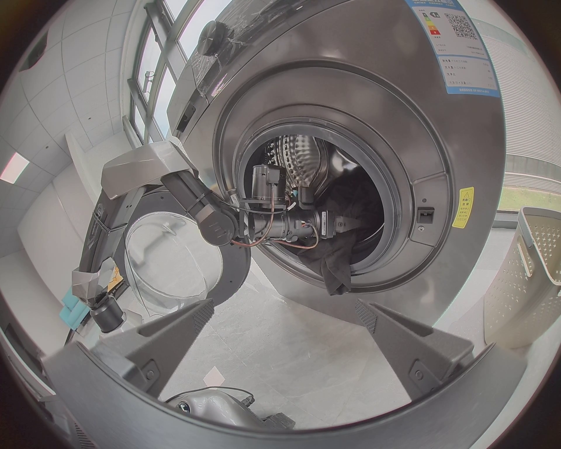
**Check which of the spot at pixel (257,296) and the spot at pixel (342,269) is farther from the camera. Use a full sentence.**
Of the spot at pixel (257,296) and the spot at pixel (342,269), the camera is farther from the spot at pixel (257,296).

**So how far is the spot at pixel (408,238) from the spot at pixel (350,269)? Give it in centimetres. Use a full sentence.**
Taking depth into account, the spot at pixel (408,238) and the spot at pixel (350,269) are 14.1 cm apart.

**depth of the spot at pixel (268,251)
Give it in centimetres. Use a full sentence.**
The spot at pixel (268,251) appears at a camera distance of 44.6 cm.

